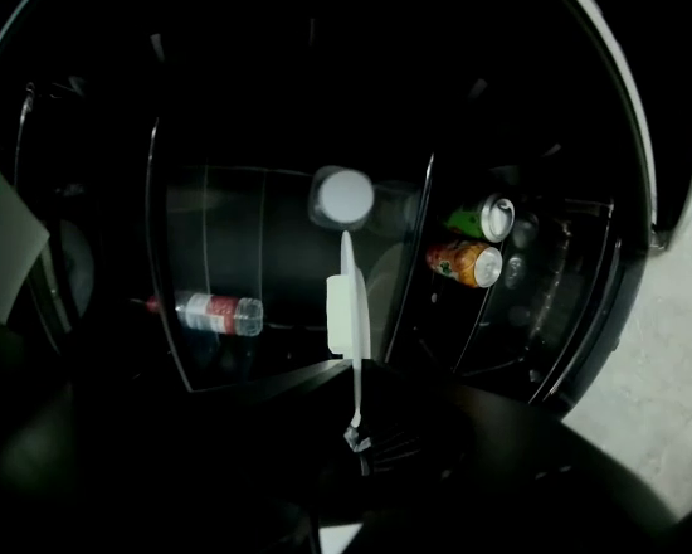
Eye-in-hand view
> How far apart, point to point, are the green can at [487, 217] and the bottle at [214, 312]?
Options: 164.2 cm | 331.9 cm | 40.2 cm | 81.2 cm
40.2 cm
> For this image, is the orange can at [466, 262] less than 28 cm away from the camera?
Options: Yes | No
Yes
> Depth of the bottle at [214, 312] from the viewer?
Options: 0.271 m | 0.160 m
0.271 m
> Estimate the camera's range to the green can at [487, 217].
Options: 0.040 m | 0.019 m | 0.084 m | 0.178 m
0.178 m
